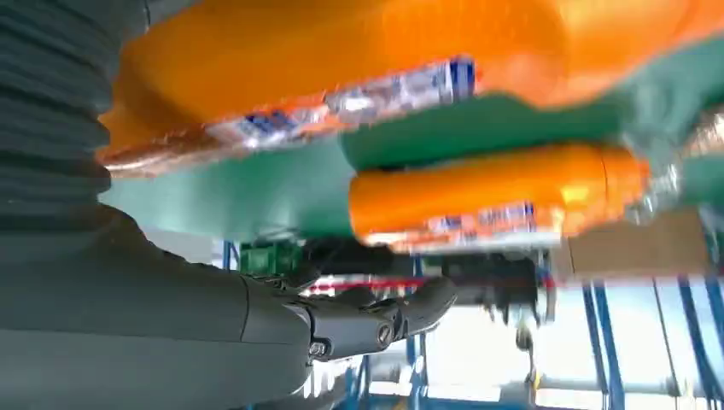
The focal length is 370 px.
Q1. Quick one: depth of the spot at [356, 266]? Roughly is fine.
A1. 38 inches

